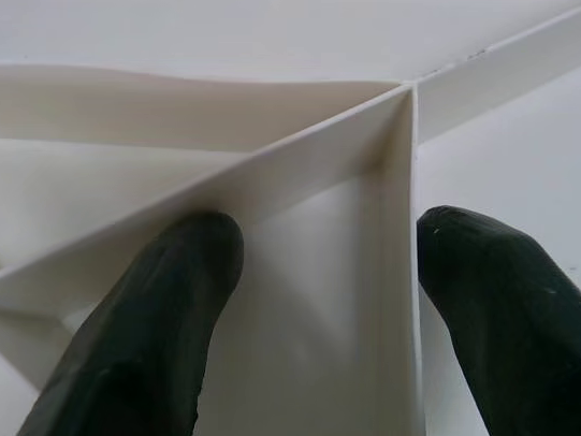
Next, the distance between the rib junction at 400,122 and the surface at 169,298. Report lengths in meters. Reply in plain English.
Answer:
Straight-line distance, the rib junction at 400,122 to the surface at 169,298: 0.068 metres.
The surface at 278,302 is further than the surface at 426,260 by how much (meters)? Reply in plain English.
Answer:
The surface at 278,302 is more remote from the camera than the surface at 426,260 by 0.025 metres.
From where the camera is, is the surface at 169,298 the more distant one compared to the surface at 291,299? True or false?
Answer:
false
How far is the surface at 291,299 away from the surface at 330,136 (meters)? Reply in plain English.
Answer:
The vector from the surface at 291,299 to the surface at 330,136 has a length of 0.045 metres.
Checking: how far is the rib junction at 400,122 from my camera right now (meters)? Reply in plain English.
Answer:
The camera is separated from the rib junction at 400,122 by 0.104 metres.
If I'm looking through this camera, how far away is the surface at 330,136 (meters)? Reply in plain English.
Answer:
The camera depth at the surface at 330,136 is 0.094 metres.
Figure out the depth difference between the surface at 336,204 and the closer surface at 228,263
Report lengths in meters. Reply in plain English.
Answer:
From the camera, the surface at 336,204 is more distant than the surface at 228,263 by 0.034 metres.
